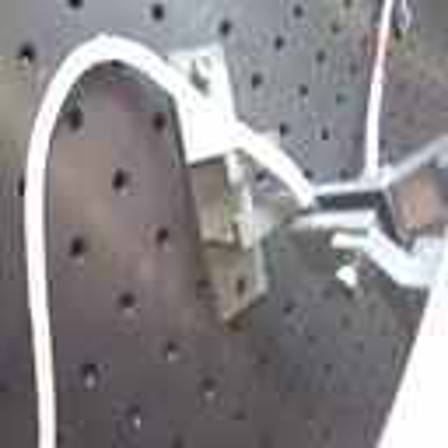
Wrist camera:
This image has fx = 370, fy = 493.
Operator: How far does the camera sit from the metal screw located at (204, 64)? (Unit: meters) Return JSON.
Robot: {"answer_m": 0.146}
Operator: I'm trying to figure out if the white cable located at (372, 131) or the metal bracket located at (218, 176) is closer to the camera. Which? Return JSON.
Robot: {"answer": "metal bracket"}
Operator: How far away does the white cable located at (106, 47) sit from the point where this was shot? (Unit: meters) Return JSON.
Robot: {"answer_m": 0.118}
